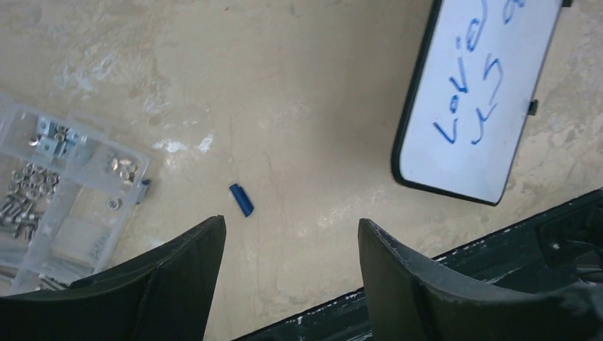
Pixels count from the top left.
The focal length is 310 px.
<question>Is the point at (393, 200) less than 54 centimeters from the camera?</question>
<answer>Yes.</answer>
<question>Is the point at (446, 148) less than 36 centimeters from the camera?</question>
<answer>Yes.</answer>
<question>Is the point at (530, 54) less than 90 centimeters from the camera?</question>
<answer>Yes.</answer>
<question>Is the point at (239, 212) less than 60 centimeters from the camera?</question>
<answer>Yes.</answer>
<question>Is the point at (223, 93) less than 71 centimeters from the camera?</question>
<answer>Yes.</answer>
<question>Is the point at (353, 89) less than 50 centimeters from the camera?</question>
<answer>Yes.</answer>
